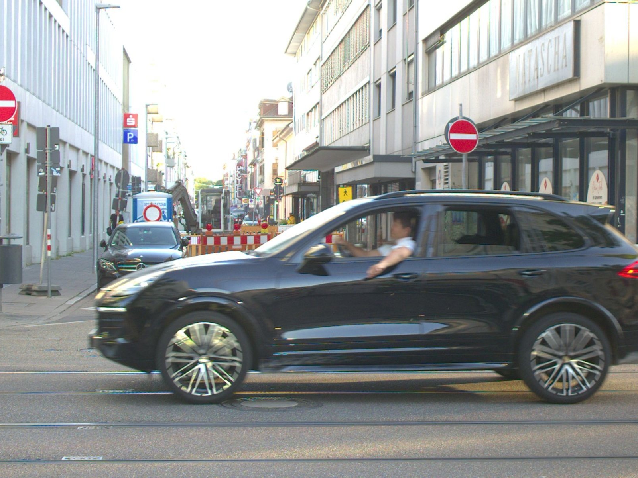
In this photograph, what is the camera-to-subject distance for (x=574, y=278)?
10.9 meters

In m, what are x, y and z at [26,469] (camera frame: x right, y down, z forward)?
(-1.74, 1.36, 8.13)

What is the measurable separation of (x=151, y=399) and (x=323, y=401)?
1.40 meters

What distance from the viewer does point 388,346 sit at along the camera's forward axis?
10808mm

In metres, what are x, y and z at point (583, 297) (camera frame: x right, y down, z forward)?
(2.11, 0.46, 10.87)

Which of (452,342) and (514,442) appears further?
(452,342)

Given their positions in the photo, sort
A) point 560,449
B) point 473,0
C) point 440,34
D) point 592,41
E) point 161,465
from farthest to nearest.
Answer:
point 440,34
point 473,0
point 592,41
point 560,449
point 161,465

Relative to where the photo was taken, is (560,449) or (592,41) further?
(592,41)

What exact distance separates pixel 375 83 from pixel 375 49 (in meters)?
1.43

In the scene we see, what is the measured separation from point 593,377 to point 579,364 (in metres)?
0.14

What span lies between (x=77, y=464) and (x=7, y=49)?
947 inches

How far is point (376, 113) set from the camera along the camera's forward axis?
58.0 meters

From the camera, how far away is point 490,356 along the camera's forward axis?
428 inches

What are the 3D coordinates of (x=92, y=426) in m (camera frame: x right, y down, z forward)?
(-1.62, 1.33, 9.77)

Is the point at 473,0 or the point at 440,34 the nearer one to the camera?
the point at 473,0

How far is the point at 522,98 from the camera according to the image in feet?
96.1

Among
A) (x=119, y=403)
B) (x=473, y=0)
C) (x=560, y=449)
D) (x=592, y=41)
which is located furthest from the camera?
(x=473, y=0)

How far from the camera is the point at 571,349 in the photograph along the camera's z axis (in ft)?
35.8

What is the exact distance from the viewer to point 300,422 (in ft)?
33.1

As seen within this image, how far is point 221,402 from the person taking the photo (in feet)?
35.7

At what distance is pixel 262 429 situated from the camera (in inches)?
381

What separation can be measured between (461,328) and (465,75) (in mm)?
25561

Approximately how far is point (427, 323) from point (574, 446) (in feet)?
6.54
